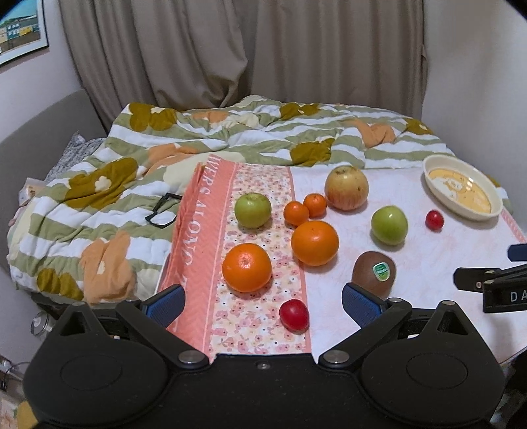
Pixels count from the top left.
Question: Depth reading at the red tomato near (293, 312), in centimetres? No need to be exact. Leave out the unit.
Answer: 25

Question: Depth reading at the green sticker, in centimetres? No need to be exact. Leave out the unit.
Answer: 25

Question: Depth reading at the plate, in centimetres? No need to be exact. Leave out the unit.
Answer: 43

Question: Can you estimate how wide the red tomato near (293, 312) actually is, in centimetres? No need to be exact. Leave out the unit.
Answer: 3

